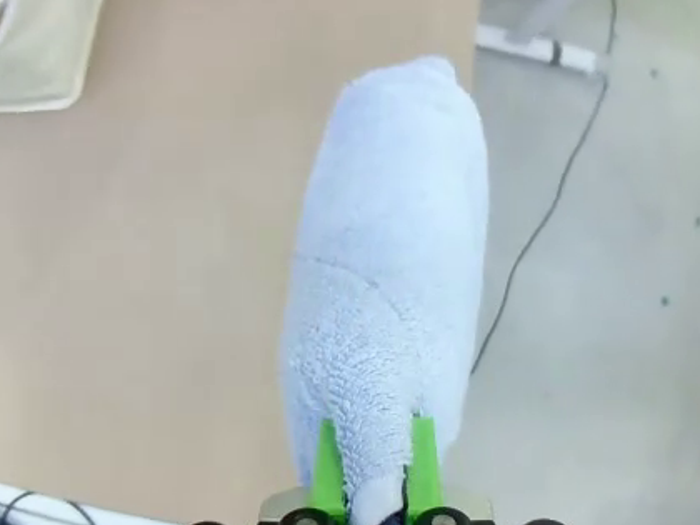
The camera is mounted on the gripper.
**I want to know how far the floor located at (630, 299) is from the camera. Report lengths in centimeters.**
145.0 cm

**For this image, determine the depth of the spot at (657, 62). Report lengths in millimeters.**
1471 mm

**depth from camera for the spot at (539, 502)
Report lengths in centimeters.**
142.6 cm

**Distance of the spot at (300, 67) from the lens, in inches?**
19.0 in

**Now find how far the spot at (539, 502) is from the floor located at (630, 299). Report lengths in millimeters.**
581 mm

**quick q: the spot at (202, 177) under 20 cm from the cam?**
no

